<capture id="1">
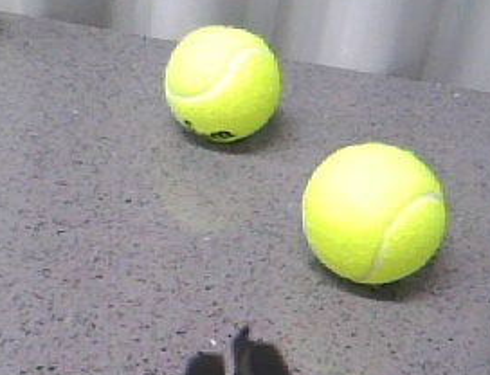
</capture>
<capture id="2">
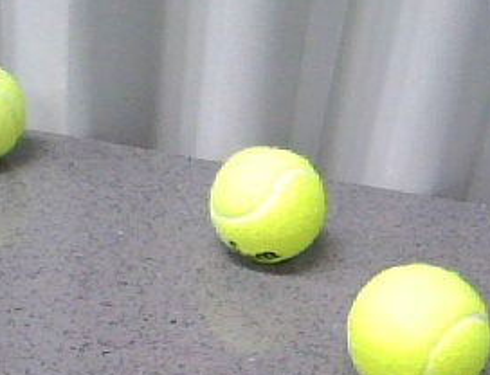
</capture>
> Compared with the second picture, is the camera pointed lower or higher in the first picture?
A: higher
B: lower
B
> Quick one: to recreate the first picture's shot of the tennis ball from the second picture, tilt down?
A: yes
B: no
A
